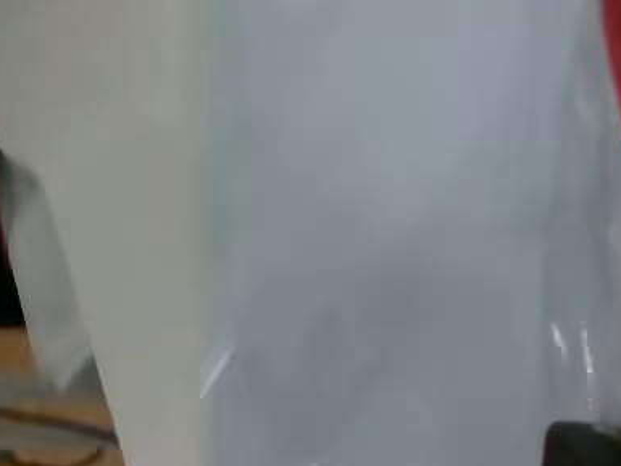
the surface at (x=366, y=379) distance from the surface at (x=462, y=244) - 4.5 cm.
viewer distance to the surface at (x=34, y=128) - 40.6 cm.
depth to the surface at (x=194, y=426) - 30.4 cm.
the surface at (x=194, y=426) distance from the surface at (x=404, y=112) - 12.0 cm.
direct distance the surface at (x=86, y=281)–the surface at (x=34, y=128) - 8.3 cm.
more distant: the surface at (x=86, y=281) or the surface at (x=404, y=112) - The surface at (x=86, y=281).
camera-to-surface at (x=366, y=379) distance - 25.4 cm.
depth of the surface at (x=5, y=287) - 103.7 cm.
